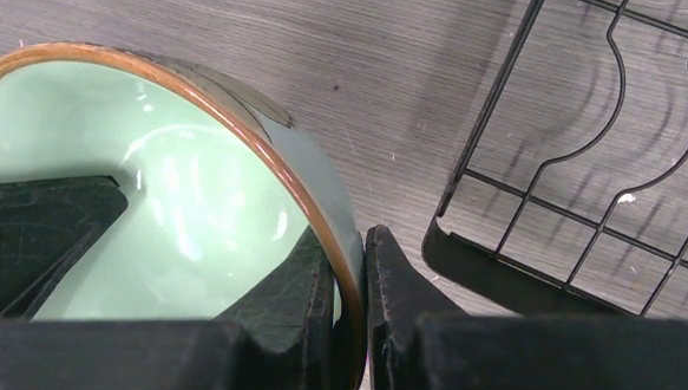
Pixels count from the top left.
(1) How much more distant than the surface at column 65, row 303 is the surface at column 478, row 182? No need to be exact. Tell me briefly.
Solution: Roughly 10cm farther from the camera.
(2) What's the camera depth reading for the surface at column 682, row 187? No need to be exact. Tell me briefly.
Solution: Somewhere near 23cm.
(3) Compare the depth of the surface at column 332, row 261 and the surface at column 637, row 195. Which is farther? Tell me briefly.
Solution: That's the surface at column 637, row 195.
(4) Tell me how far into the scene the surface at column 676, row 80 sits, measured from the camera. No need to be exact. Tell me briefly.
Solution: The camera is 22cm from the surface at column 676, row 80.
(5) The surface at column 178, row 309 is less than 30cm from camera, true? Write 1 for yes and 0 for no.
Solution: 1
